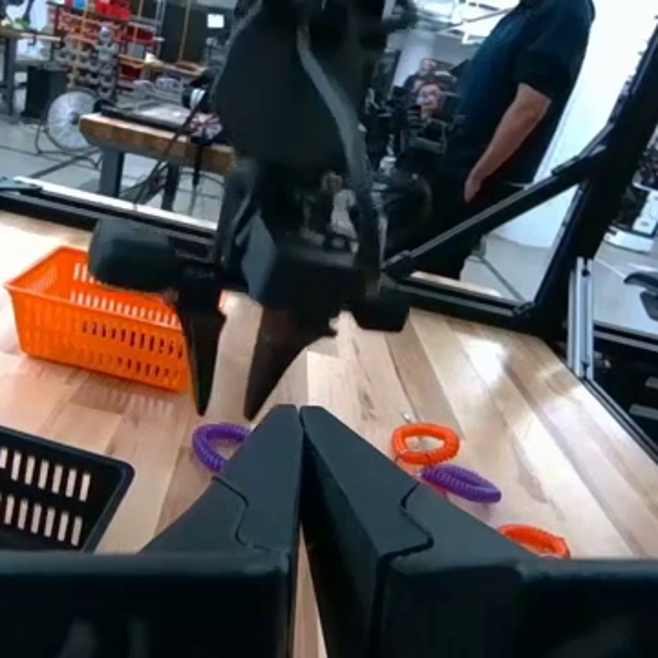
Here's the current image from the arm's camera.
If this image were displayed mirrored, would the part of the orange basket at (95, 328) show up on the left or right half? Right
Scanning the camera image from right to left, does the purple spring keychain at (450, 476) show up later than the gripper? No
